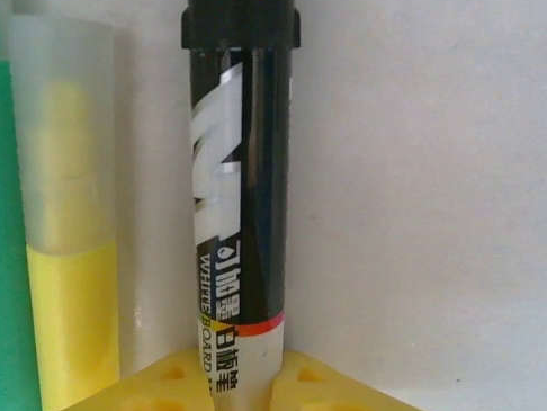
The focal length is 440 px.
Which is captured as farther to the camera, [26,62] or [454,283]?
[454,283]

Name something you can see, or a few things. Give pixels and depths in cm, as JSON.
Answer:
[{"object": "black whiteboard pen", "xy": [241, 206], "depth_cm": 6.5}]

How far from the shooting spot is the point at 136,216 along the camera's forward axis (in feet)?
0.262

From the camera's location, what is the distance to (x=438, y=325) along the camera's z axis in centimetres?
9.0

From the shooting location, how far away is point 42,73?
0.209ft

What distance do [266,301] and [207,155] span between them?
2.5 centimetres

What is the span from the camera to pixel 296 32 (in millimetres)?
64

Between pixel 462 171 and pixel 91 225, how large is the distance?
0.064m

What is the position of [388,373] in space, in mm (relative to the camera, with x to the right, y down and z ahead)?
(24, 35, 93)

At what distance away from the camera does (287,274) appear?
8.5 cm

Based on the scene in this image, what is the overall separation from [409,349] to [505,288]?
0.072 ft

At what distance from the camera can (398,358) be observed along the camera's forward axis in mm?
92

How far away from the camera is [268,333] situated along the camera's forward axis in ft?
0.243

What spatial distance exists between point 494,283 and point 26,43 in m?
0.091

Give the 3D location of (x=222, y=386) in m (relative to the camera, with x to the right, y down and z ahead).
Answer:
(-0.009, 0.031, 0.074)

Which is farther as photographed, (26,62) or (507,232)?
(507,232)

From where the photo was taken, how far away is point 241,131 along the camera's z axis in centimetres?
6.2
